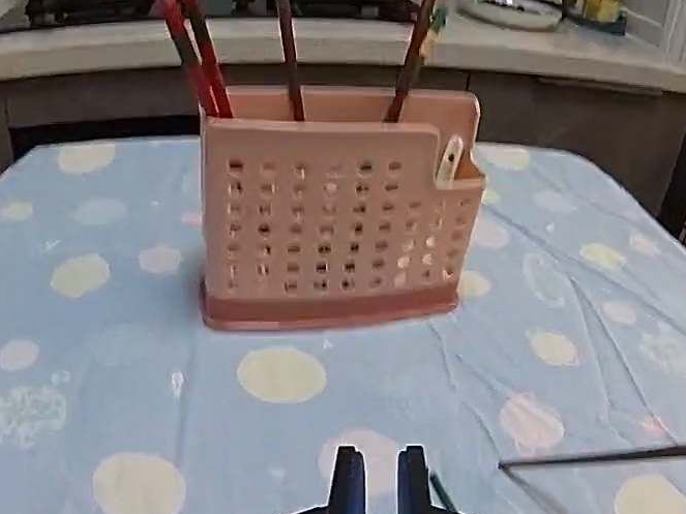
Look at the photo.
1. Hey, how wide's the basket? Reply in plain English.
Probably around 178 mm.
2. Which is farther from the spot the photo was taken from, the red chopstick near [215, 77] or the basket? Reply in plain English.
The basket sits farther back.
